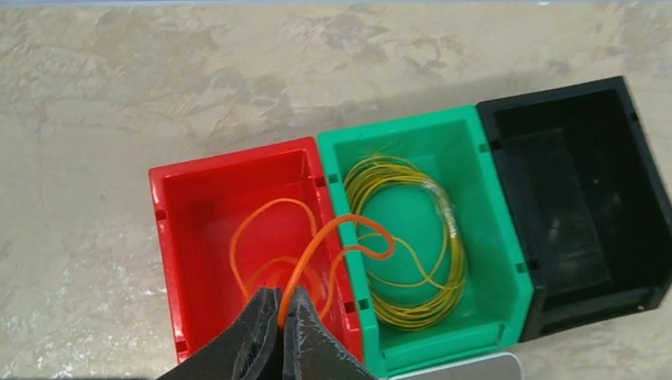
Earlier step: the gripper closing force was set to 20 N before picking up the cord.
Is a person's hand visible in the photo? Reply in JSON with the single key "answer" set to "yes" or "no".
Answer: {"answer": "no"}
How far is the red bin near (200, 230) from the green bin near (486, 225)? Measure in millimetres.
Answer: 227 millimetres
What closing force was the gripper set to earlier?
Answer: 20 N
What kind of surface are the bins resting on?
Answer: A mottled beige-grey surface
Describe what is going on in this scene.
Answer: Three open plastic bins, red, green and black, sit side by side. A dark gripper holds an orange cord that loops over the red and green bins. A coil of yellow wire lies in the green bin, and the black bin looks empty.
